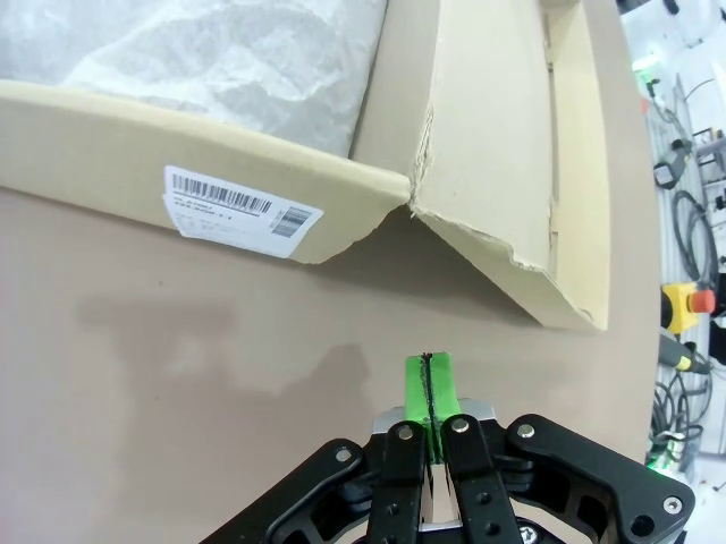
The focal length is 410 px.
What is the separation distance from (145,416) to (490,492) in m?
0.169

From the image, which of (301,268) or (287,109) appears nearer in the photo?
(287,109)

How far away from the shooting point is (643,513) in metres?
0.062

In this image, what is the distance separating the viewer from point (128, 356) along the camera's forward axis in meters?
0.178

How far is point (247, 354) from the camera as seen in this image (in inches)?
7.92

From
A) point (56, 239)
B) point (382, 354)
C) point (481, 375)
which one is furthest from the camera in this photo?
point (481, 375)

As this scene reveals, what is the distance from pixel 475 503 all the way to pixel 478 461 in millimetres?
14

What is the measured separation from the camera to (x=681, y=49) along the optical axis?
490 mm

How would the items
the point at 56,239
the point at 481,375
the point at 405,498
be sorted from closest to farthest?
the point at 405,498, the point at 56,239, the point at 481,375

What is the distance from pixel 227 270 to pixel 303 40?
118mm

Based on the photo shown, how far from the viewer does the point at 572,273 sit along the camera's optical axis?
27.5cm

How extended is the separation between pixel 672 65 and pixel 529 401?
2.401 ft

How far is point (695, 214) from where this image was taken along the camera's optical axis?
675 millimetres

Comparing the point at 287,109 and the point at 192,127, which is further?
the point at 287,109

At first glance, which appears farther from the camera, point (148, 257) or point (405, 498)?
point (148, 257)

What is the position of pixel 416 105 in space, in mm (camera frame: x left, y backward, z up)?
(-17, -123, 55)

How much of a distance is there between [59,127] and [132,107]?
2.9cm

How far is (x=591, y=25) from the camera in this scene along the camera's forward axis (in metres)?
0.385

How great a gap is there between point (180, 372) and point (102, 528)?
10.3cm

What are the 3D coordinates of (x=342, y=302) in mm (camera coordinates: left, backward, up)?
(12, -224, -13)

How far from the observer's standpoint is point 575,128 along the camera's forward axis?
0.293 m

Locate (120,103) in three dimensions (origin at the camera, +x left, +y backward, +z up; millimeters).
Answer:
(58, -81, 42)

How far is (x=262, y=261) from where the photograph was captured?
21.0 cm
